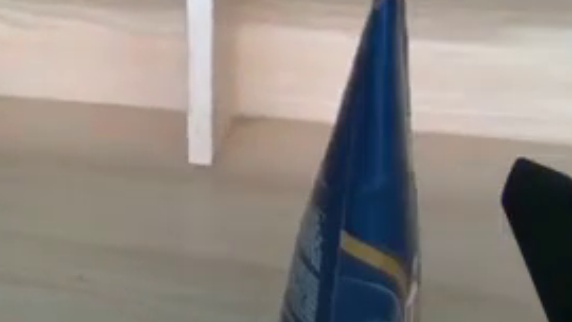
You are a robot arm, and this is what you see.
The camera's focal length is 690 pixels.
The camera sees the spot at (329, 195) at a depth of 21.1 centimeters.
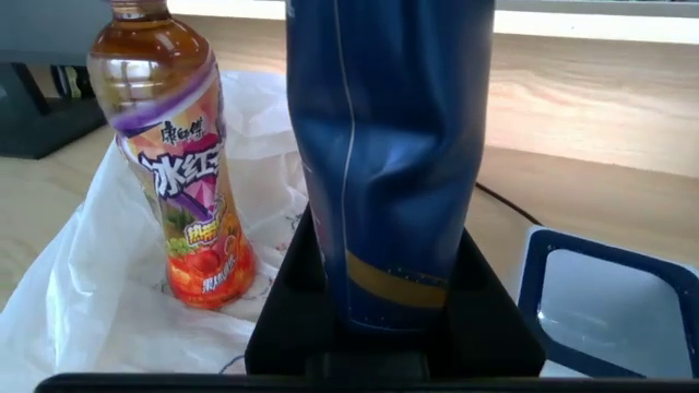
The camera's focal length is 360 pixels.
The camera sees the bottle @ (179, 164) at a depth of 19.5 centimeters.
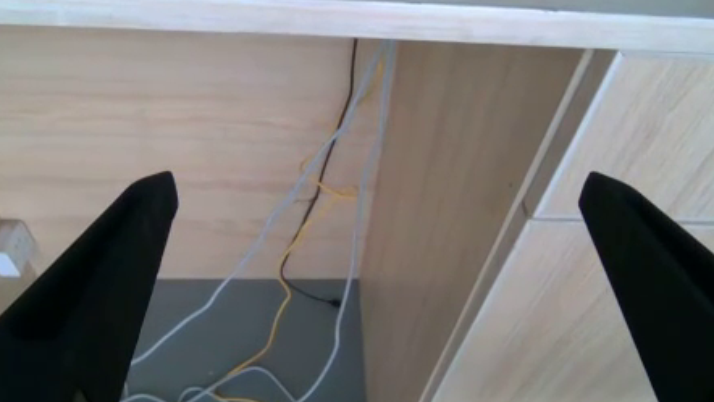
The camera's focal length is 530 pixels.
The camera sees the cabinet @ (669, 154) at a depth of 35.3 centimeters.
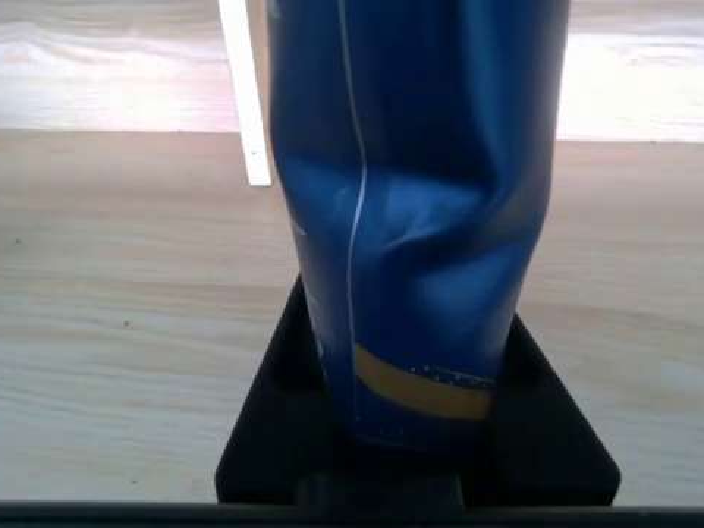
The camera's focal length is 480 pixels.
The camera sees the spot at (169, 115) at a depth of 46.9 centimeters.
